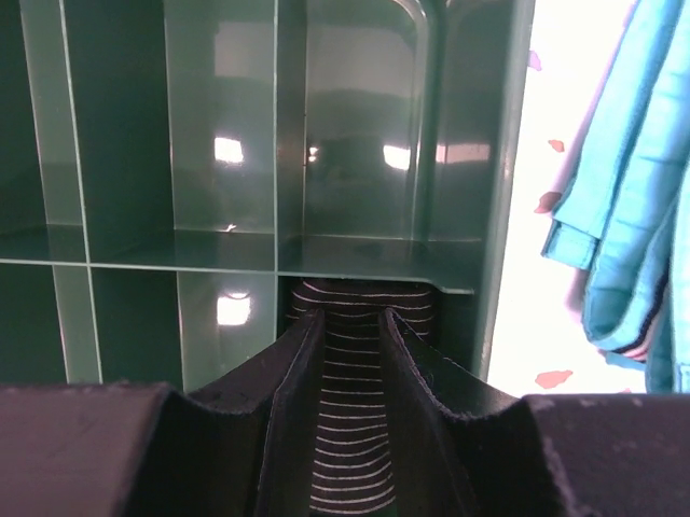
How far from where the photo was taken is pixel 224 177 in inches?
7.48

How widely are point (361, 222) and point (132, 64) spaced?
10.8 cm

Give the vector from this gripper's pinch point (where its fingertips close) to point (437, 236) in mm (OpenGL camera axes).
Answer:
(35, 30, -24)

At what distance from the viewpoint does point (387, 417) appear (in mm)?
125

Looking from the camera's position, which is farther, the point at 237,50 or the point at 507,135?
the point at 237,50

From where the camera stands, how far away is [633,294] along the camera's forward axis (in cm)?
17.7

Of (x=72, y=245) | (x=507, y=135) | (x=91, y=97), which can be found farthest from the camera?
(x=72, y=245)

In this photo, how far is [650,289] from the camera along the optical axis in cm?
17.6

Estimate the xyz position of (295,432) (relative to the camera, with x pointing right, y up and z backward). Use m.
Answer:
(-0.011, -0.033, -0.084)

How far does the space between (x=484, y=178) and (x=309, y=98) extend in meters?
0.10

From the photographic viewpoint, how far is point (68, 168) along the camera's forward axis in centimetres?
18.9

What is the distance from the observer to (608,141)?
0.18 meters

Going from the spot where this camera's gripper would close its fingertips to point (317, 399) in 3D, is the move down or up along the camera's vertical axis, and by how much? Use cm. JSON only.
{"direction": "down", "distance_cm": 2.2}

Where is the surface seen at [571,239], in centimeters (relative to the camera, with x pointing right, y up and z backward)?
(9.9, 1.2, -19.2)

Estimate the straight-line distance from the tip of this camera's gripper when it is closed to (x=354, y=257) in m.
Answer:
0.02

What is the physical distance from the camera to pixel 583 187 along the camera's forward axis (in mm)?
181

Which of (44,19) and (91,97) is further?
(44,19)

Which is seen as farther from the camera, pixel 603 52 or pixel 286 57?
pixel 603 52

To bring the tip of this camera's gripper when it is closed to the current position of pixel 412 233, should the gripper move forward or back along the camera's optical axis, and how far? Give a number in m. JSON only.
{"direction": "forward", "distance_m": 0.046}

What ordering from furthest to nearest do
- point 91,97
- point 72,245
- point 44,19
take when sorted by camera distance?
1. point 44,19
2. point 72,245
3. point 91,97

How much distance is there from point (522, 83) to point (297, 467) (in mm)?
103

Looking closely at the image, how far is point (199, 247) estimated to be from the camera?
0.16 meters

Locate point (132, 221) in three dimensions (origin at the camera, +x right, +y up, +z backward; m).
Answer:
(-0.082, 0.016, -0.155)

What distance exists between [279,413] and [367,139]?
143mm

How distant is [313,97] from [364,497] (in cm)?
16.1

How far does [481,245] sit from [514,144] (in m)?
0.03

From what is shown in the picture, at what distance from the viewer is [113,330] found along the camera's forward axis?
14.6 cm
